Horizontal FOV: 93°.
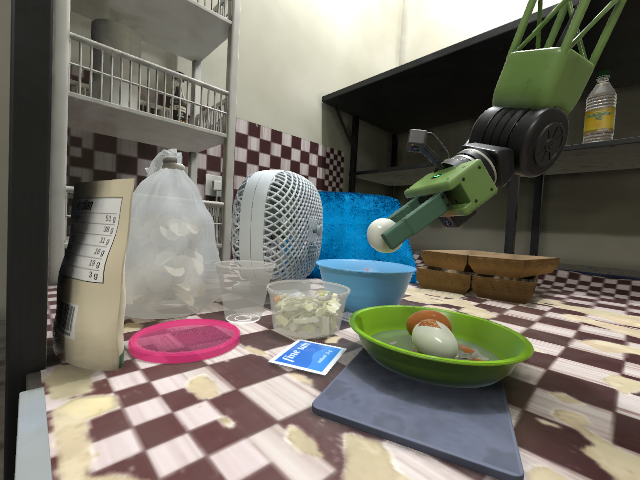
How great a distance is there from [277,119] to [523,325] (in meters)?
1.273

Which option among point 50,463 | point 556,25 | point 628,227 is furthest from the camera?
point 628,227

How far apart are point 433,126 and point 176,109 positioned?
1.528 metres

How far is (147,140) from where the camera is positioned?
3.138 feet

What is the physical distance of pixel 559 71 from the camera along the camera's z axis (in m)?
0.350

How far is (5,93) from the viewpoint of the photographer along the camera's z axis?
2.691 feet

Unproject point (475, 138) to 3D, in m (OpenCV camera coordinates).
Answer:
(0.219, -0.143, 0.428)

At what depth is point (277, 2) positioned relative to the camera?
1.386 metres

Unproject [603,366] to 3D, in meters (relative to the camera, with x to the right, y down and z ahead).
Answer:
(0.349, 0.156, 0.374)

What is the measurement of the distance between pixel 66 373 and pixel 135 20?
99.8 centimetres

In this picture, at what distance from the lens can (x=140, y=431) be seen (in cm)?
21.5

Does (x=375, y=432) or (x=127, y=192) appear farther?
(x=127, y=192)

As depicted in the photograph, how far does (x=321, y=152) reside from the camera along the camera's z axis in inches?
64.23

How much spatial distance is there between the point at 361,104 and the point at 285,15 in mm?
540

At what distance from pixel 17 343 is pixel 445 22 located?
2.358m

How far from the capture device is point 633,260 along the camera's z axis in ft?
4.139

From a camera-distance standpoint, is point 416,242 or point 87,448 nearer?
point 87,448

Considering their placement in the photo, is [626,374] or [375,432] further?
[626,374]

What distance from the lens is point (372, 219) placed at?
1026mm

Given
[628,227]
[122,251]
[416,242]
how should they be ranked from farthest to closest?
[416,242] → [628,227] → [122,251]

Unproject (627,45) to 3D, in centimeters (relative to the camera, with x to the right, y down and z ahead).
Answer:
(103.3, -65.3, 102.1)

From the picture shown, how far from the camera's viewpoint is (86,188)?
14.00 inches

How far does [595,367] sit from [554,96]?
1.084 ft
